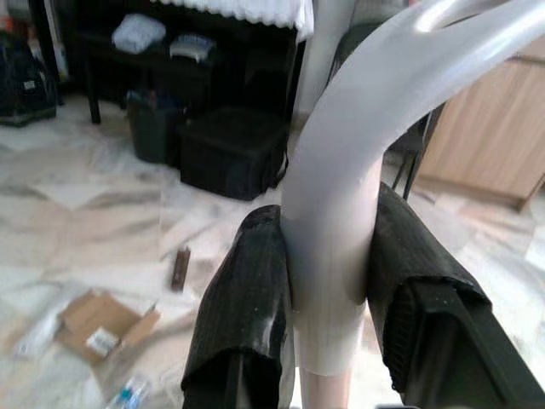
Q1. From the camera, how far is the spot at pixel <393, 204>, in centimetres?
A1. Roughly 7.6 cm

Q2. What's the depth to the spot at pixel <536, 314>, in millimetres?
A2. Roughly 1104 mm

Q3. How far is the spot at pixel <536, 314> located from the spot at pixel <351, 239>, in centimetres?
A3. Roughly 137.9 cm

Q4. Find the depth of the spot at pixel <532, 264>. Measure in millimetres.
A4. Roughly 1329 mm

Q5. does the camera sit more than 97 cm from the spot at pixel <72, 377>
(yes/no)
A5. No

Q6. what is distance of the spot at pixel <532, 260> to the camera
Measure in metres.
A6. Roughly 1.351 m

